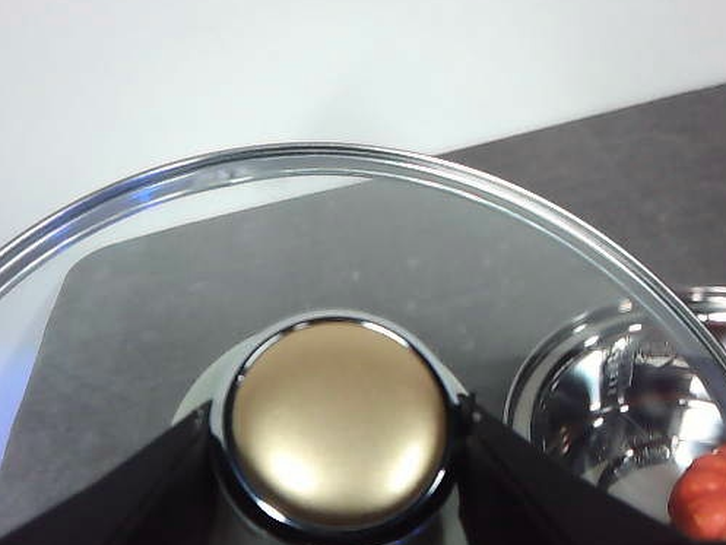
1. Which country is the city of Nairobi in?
Kenya
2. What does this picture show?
A clear lid with a round gold-topped knob is seen up close over a grey surface, with a shiny metal container and something red at the right.
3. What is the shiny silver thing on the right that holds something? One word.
Bowl
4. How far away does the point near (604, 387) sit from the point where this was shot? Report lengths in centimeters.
43.8 centimeters
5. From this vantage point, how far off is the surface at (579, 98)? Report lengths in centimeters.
86.0 centimeters
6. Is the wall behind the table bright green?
No, it's white.
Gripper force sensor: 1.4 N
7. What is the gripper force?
1.4 N
